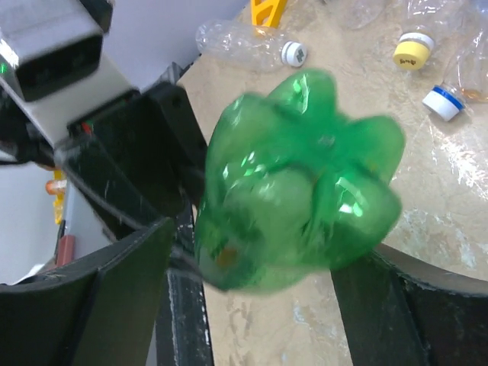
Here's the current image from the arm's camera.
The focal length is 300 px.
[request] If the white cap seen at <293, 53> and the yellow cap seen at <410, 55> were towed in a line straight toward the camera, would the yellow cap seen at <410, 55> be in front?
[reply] yes
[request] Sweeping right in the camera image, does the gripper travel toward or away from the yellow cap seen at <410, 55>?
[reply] toward
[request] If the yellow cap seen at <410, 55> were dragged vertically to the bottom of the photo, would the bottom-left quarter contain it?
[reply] no
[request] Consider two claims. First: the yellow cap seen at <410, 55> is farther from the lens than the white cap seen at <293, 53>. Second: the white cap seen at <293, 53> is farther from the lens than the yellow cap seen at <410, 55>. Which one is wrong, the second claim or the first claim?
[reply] the first claim
